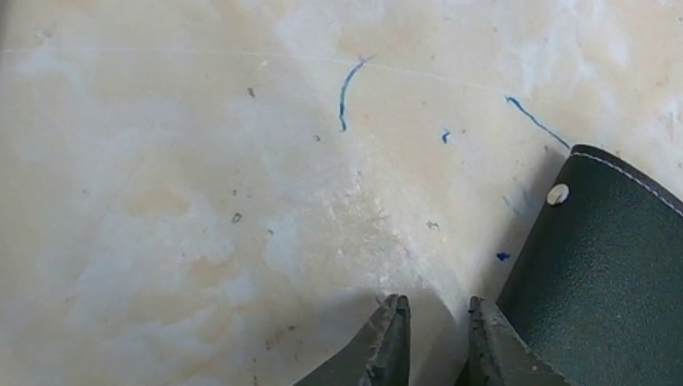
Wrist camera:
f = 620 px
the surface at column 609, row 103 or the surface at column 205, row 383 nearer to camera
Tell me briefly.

Should be the surface at column 205, row 383.

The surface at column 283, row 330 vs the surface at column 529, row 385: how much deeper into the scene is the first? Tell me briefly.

I'd say 59 mm.

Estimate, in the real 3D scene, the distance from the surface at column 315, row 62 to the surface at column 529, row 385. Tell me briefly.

It comes to 95 mm.

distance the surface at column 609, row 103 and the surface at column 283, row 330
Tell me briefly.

approx 114 mm

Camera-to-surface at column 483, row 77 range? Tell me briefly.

It's roughly 165 mm from the lens.

